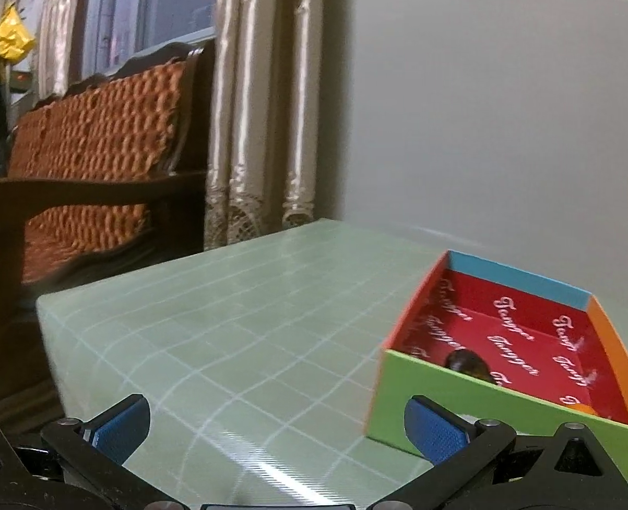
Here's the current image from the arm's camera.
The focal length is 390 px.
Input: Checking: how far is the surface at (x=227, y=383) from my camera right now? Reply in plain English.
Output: 9.1 in from the camera.
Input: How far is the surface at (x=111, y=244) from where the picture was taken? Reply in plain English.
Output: The surface at (x=111, y=244) sits about 33.9 in away.
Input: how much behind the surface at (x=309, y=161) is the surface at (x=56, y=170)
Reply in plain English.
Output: 15.1 in farther.
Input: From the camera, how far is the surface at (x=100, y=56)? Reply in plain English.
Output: Maybe 60.3 in.
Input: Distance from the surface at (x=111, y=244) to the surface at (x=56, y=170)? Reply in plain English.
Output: Roughly 21.5 in in a straight line.
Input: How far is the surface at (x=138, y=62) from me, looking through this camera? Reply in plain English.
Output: Approximately 37.3 in.
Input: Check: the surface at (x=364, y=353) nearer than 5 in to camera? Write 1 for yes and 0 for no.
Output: 0
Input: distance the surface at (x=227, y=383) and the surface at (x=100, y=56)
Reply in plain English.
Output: Roughly 77.0 in.
